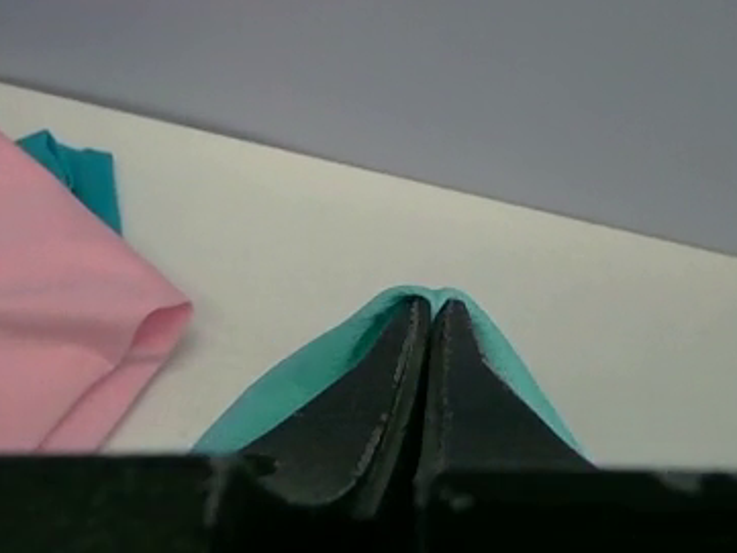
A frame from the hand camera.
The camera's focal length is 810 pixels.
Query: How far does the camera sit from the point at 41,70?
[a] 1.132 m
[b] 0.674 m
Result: b
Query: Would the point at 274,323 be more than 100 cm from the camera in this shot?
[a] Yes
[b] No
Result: b
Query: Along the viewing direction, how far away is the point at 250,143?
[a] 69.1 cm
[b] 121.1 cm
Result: a
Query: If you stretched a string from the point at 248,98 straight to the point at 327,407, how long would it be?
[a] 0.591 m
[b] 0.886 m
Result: a
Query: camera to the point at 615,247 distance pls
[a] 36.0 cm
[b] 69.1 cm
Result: b
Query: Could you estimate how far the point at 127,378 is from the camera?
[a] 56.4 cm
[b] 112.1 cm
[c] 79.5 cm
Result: a
